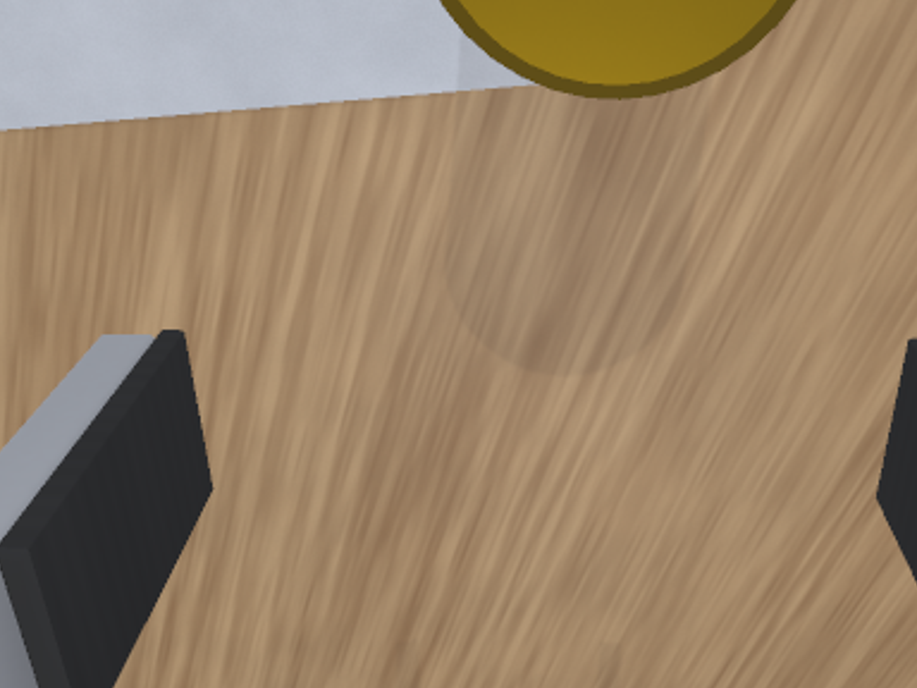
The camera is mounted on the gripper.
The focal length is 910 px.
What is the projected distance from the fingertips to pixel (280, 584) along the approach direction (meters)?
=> approx. 0.216 meters
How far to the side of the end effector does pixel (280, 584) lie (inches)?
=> 4.4 inches left
